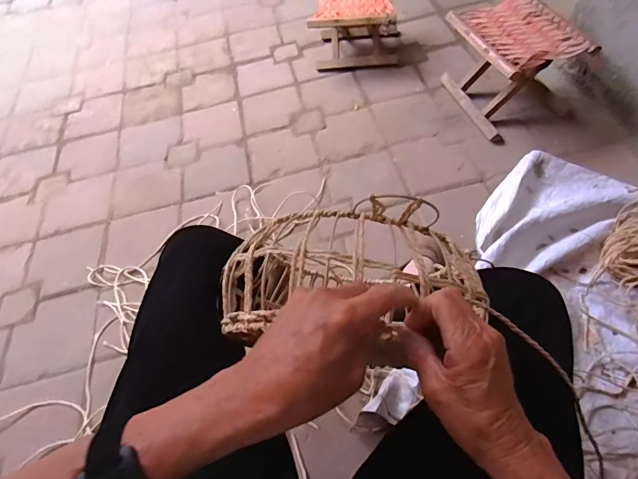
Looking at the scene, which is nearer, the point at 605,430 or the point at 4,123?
the point at 605,430

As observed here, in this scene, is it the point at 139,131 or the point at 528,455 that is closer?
the point at 528,455

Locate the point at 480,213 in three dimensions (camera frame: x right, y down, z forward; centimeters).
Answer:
(41.3, -6.7, 103.4)

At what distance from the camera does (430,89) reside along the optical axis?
1343 millimetres

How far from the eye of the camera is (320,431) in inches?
32.45

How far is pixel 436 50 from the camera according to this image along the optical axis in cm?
146.3

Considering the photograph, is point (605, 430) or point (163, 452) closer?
point (163, 452)

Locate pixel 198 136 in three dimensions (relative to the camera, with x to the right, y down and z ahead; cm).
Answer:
(-38.6, -33.7, 137.3)

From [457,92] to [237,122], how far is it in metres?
0.72

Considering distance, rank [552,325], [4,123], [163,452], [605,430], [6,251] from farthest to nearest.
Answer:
[4,123], [6,251], [605,430], [552,325], [163,452]

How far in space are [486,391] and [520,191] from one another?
2.879ft

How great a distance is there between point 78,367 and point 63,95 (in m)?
1.14

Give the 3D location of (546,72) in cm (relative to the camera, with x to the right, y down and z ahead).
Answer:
(74.8, -55.0, 130.1)

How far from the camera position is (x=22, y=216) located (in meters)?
1.27

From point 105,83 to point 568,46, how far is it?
1569 millimetres

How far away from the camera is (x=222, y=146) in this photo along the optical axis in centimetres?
133.3

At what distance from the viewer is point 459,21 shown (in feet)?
3.73

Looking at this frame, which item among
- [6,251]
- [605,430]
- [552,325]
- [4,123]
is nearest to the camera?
[552,325]

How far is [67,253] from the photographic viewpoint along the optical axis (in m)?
1.16

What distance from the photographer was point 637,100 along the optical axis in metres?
1.06

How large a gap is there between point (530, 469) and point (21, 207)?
146.7 cm

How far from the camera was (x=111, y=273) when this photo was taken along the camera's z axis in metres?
1.10

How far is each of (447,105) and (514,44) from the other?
0.881 feet
